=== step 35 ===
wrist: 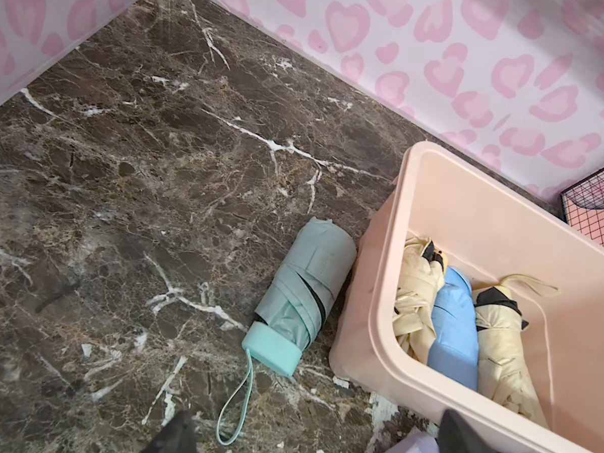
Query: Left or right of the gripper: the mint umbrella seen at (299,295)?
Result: left
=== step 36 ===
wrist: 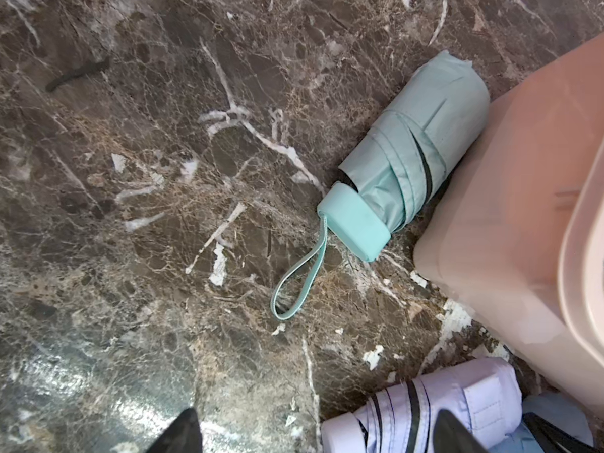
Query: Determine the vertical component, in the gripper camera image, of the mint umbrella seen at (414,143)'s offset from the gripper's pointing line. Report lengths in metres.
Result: up 0.035 metres
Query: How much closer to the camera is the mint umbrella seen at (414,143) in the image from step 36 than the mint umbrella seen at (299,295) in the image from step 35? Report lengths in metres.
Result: 0.095 metres
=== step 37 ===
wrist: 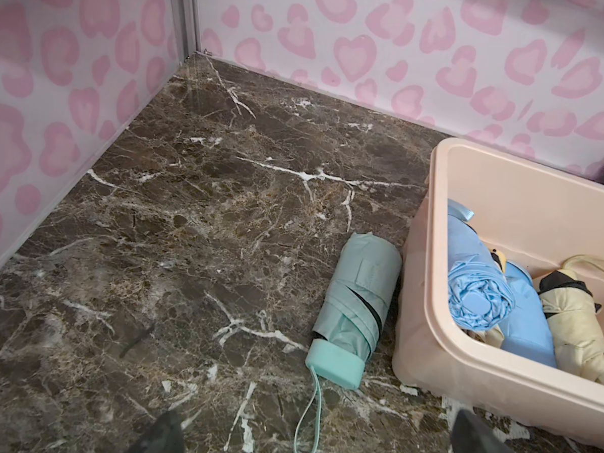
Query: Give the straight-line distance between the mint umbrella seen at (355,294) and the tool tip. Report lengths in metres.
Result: ~0.253 metres
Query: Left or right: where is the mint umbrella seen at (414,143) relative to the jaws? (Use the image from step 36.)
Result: right
